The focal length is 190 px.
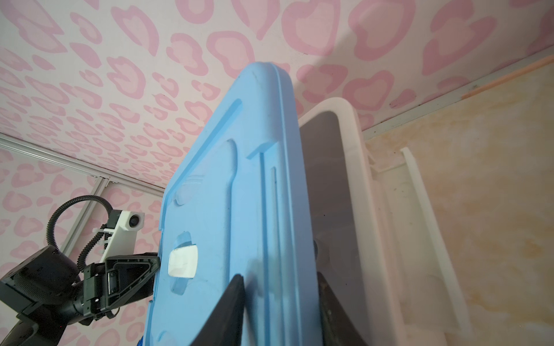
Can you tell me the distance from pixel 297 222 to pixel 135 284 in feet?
1.069

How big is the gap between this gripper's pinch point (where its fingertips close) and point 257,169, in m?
0.053

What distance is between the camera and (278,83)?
11.2 cm

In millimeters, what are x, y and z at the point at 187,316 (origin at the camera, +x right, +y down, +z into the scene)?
(-71, 108, 157)

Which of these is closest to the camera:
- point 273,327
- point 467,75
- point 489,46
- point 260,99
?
point 273,327

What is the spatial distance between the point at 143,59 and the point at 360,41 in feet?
1.117

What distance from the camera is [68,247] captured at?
0.673m

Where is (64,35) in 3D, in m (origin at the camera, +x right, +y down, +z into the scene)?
(-0.339, -0.208, 0.312)

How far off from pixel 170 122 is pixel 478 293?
56.3cm

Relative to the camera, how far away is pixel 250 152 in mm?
107

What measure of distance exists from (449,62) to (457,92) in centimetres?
4.5

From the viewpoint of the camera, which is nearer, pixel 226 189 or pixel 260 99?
pixel 260 99

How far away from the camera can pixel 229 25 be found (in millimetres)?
256

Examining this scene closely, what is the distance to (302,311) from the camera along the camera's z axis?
0.067 metres

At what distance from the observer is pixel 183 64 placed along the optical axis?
1.047 ft

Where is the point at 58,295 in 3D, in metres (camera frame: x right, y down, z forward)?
(-0.326, 0.172, 0.291)

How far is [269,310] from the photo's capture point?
0.075 m

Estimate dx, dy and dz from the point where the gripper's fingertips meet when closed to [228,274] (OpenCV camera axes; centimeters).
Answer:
(-2.7, 0.6, 2.1)

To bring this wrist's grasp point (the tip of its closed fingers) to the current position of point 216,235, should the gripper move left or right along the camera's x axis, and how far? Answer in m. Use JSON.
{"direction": "left", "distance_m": 0.039}

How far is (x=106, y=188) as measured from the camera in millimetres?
788

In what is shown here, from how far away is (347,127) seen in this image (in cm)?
15.0

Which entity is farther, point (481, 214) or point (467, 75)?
point (467, 75)

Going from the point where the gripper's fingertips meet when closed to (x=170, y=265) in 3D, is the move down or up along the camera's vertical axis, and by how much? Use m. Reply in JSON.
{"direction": "down", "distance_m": 0.052}

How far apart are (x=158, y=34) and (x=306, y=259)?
1.159ft

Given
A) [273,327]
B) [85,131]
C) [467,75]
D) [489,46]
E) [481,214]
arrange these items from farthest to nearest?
[85,131] > [467,75] > [489,46] > [481,214] > [273,327]

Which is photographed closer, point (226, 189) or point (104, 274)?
point (226, 189)

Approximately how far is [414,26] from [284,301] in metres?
0.298
